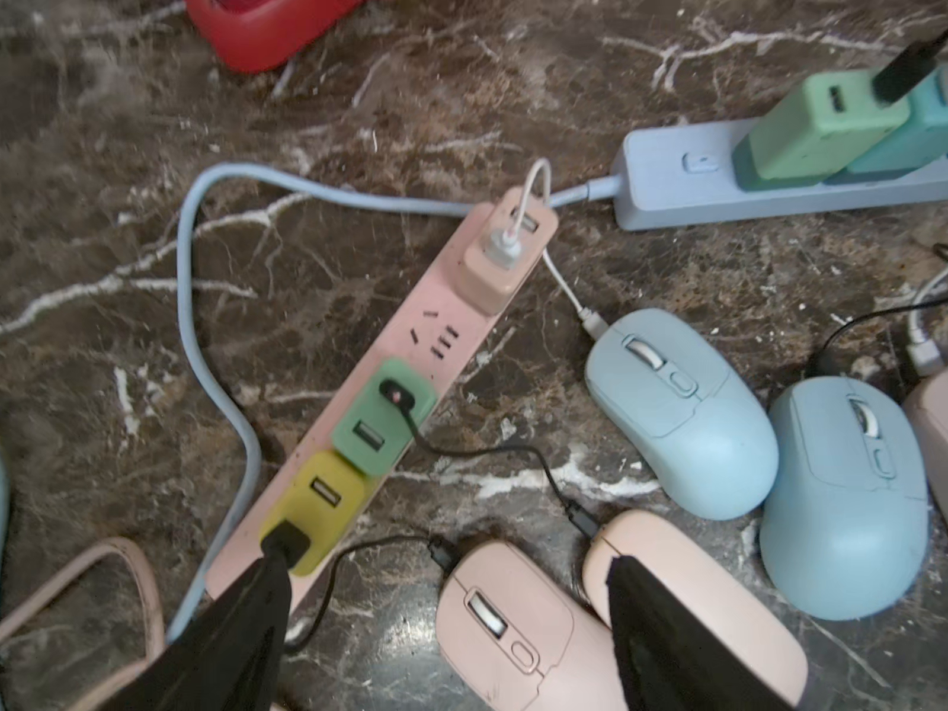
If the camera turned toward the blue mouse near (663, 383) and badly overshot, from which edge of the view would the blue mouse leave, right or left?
Left.
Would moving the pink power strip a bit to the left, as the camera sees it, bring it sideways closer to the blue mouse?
No.
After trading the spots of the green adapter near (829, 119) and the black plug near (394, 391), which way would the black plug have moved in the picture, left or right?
Right.
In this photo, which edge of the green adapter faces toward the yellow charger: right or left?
Left.
